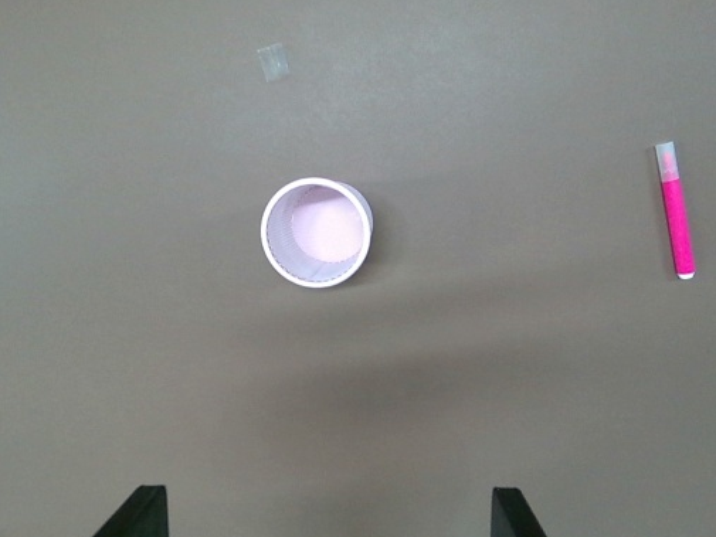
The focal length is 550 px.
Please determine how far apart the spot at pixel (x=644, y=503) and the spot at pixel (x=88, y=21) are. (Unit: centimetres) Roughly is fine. approx 75 centimetres
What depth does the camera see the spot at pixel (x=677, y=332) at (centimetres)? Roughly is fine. 54 centimetres, roughly.
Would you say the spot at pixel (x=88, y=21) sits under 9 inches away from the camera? no
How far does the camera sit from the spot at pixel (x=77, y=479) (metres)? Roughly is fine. Maybe 0.63 metres.
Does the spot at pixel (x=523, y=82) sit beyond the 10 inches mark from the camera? yes
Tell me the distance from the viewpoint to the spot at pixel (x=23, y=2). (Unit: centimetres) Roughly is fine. Roughly 53 centimetres.
